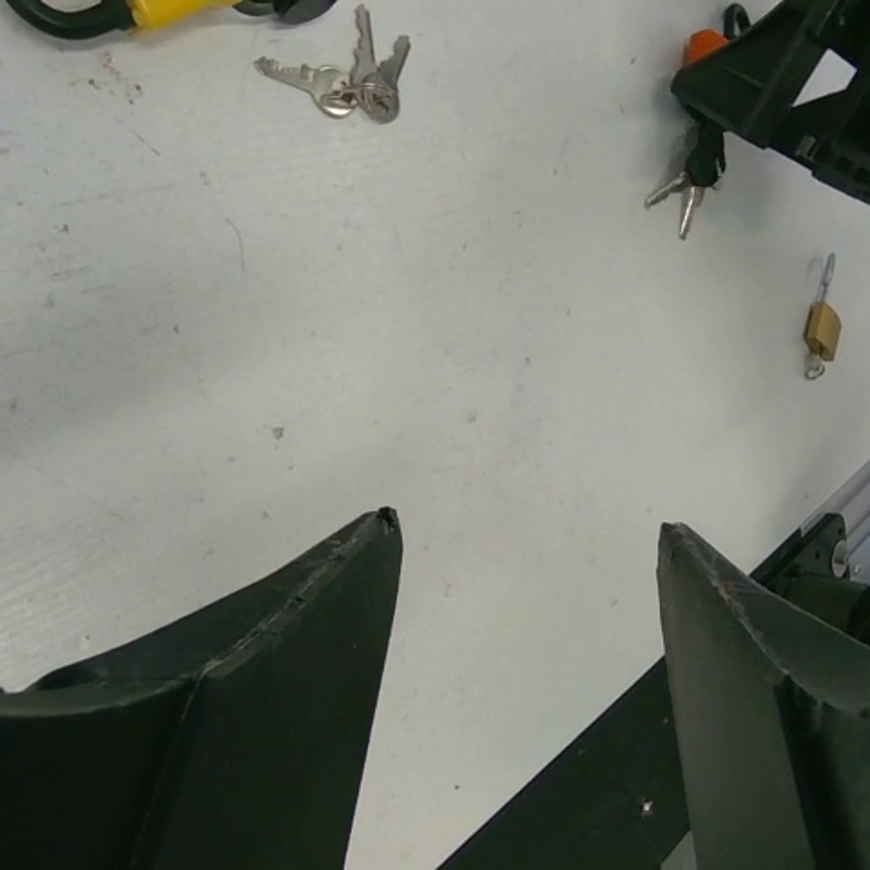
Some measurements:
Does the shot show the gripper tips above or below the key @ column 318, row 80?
The gripper tips appear below the key @ column 318, row 80 in the shot.

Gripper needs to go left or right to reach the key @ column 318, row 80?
The answer is left.

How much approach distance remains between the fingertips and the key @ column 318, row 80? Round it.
About 21 cm.

